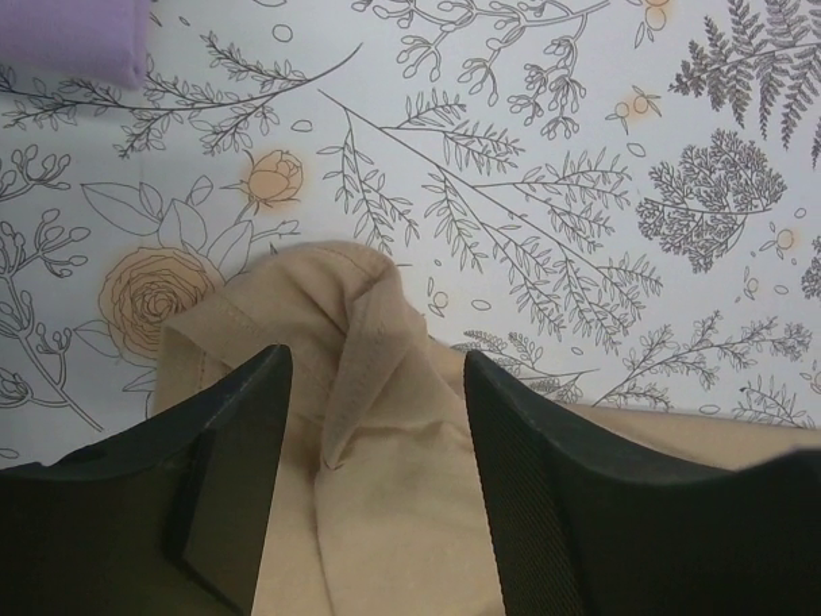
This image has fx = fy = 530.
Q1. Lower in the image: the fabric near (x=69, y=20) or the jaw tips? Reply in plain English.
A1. In the image, the jaw tips appear lower than the fabric near (x=69, y=20).

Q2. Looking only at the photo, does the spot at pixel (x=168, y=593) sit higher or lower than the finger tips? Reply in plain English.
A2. The spot at pixel (x=168, y=593) is lower in the photo.

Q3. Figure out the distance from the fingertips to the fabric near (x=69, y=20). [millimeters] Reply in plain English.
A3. Straight-line range from the fingertips to the fabric near (x=69, y=20): 104 mm.

